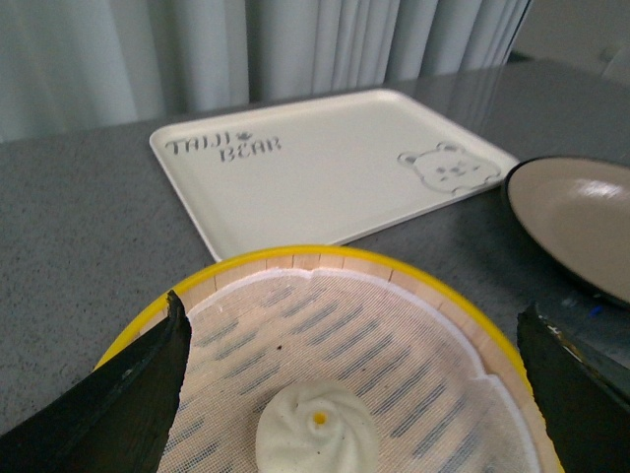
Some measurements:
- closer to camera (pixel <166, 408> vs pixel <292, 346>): pixel <166, 408>
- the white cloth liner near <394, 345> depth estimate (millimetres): 248
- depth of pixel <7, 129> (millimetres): 458
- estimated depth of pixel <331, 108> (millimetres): 592
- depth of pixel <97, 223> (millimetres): 358
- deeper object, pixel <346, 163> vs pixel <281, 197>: pixel <346, 163>
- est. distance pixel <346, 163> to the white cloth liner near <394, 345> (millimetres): 274
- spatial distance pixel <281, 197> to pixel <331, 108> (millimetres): 250
